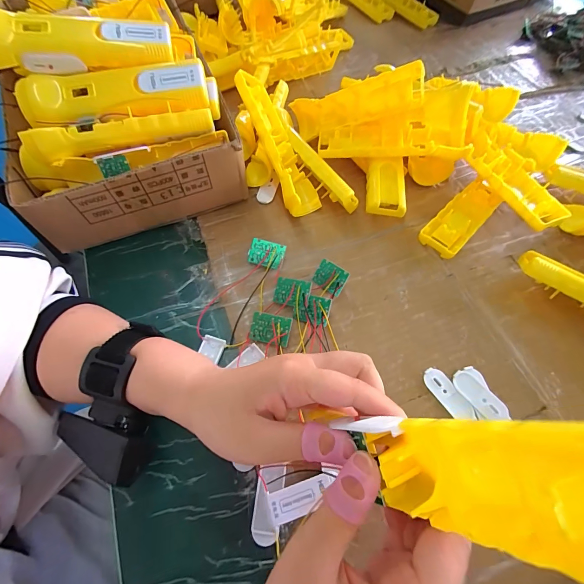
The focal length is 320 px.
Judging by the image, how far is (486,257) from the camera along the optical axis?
13.51 inches

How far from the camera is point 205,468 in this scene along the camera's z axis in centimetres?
24.9

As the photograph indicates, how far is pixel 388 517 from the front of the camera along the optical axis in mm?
183

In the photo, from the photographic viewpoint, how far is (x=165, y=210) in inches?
13.12

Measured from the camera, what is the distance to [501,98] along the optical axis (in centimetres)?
37.2

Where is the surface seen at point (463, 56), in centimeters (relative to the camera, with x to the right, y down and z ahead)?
(30.2, -41.5, 55.9)

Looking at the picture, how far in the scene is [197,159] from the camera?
0.295m

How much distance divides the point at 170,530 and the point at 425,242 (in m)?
0.342

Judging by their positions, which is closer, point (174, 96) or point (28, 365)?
point (28, 365)

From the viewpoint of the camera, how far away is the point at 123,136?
28.8cm

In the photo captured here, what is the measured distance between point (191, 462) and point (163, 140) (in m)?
0.287

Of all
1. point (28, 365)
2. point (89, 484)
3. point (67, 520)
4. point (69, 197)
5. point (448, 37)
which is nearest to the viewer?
point (28, 365)

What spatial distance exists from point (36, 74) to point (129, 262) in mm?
178

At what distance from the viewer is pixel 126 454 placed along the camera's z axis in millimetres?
212

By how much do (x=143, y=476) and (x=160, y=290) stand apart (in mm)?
163

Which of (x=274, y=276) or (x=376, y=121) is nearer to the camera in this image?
(x=274, y=276)

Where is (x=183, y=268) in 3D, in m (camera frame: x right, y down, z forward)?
(-0.113, -0.024, 0.331)

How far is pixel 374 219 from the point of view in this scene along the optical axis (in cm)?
36.2

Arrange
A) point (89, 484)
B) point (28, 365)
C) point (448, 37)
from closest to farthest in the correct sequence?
1. point (28, 365)
2. point (89, 484)
3. point (448, 37)

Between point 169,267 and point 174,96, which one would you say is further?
point 169,267

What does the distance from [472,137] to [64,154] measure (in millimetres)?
434

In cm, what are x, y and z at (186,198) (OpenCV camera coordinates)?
(-11.0, -9.7, 33.1)

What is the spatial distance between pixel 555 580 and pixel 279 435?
22.1cm
